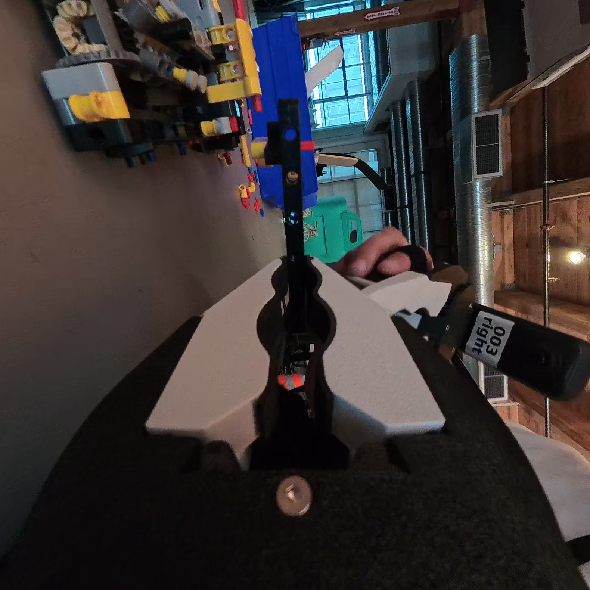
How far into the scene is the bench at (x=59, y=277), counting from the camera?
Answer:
roughly 10.3 centimeters
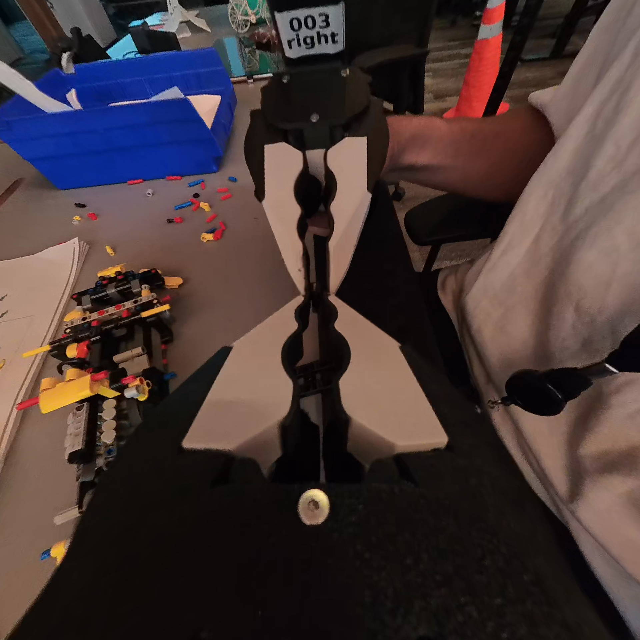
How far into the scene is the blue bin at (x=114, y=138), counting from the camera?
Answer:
roughly 37.4 centimeters
